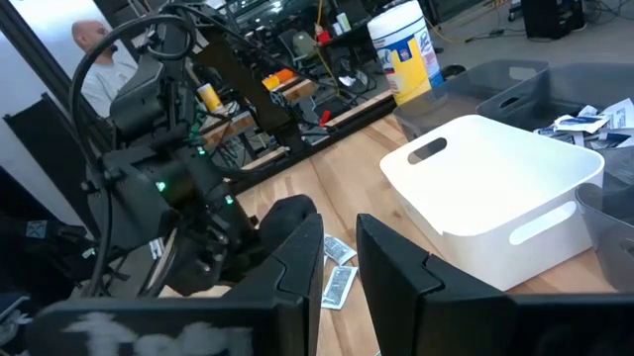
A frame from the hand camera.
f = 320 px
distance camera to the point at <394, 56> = 2.1 feet.
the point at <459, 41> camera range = 13.6 feet.
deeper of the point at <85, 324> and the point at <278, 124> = The point at <278, 124>.
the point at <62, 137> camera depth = 6.7 feet.
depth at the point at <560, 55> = 8.4 feet.
